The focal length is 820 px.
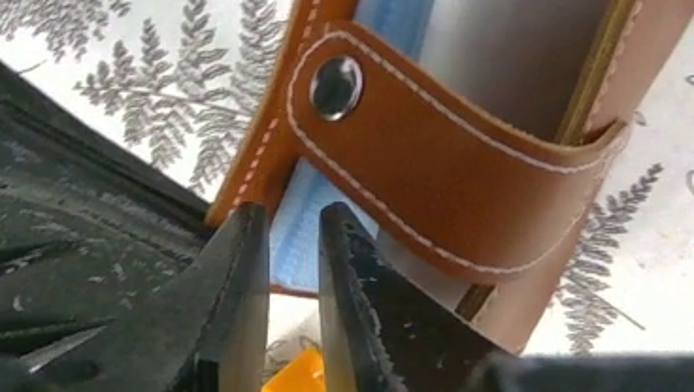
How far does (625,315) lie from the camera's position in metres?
0.192

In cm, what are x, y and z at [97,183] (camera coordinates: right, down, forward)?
(-4.2, -0.2, 13.6)

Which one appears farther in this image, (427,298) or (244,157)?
(244,157)

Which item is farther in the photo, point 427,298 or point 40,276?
point 40,276

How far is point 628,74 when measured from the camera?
0.135 meters

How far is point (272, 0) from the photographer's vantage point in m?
0.207

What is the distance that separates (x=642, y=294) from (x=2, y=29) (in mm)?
194

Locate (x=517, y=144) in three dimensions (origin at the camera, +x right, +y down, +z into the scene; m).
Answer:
(0.025, -0.008, 0.120)

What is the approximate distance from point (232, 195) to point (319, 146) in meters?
0.030

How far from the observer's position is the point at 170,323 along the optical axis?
9.0 cm

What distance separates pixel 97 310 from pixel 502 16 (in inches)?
3.55

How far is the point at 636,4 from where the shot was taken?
0.410ft

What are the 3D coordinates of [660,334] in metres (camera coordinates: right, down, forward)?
(0.070, 0.031, 0.191)

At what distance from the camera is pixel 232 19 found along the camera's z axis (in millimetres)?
213

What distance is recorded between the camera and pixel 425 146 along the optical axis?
121 mm

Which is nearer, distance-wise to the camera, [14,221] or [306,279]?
[14,221]

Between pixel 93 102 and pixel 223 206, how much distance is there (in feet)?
0.335

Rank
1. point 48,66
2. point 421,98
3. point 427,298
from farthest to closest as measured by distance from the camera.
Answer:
point 48,66 > point 421,98 > point 427,298

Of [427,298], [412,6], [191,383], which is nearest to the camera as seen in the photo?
[191,383]

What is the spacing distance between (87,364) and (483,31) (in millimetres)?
93

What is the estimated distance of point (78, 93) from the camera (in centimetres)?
23.6

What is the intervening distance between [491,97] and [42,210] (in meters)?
0.079

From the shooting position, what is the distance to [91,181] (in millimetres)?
135
